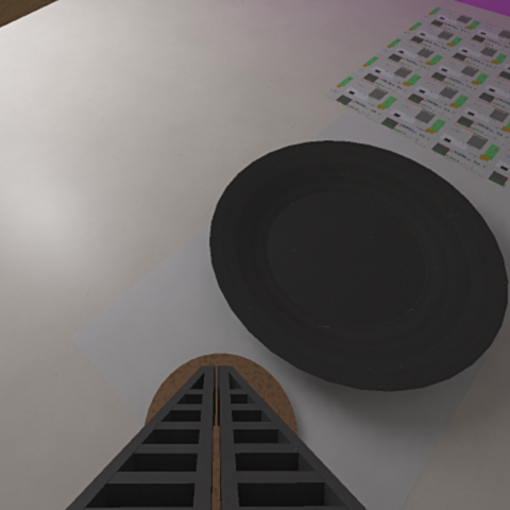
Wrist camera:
Counting only the direction the gripper points, the plate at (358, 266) is ahead of the jaw tips by 6.0 inches.
The horizontal and vertical correction to target the plate is 4.6 inches right and 1.0 inches up.
Getting the TCP in line with point (290, 390) takes 2.0 inches right and 2.2 inches down.
Along the gripper's own axes, point (209, 172) is offset from the fingertips by 0.3 inches left, 4.4 inches up and 8.7 inches forward.
Relative to my fingers, point (113, 291) is on my left.
The camera sees point (290, 390) at a depth of 9.4 inches.
